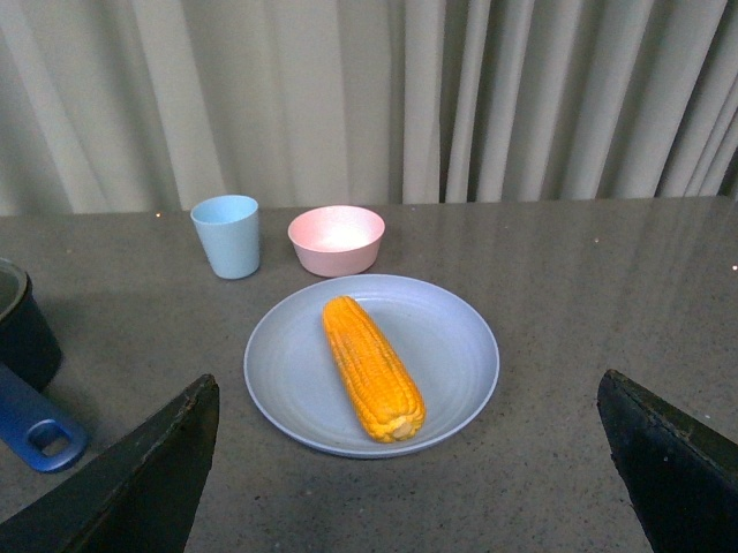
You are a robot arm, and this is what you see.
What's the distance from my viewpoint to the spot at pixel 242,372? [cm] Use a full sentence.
The camera sees the spot at pixel 242,372 at a depth of 42.7 cm.
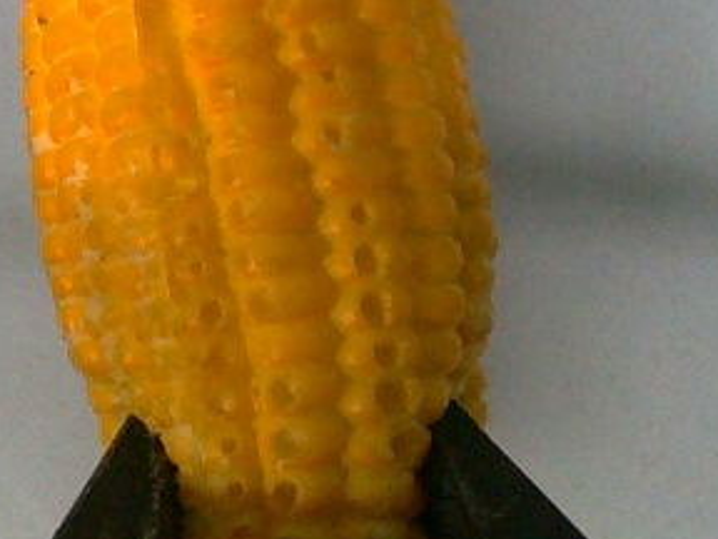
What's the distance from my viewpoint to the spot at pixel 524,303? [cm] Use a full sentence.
The camera sees the spot at pixel 524,303 at a depth of 15.7 cm.
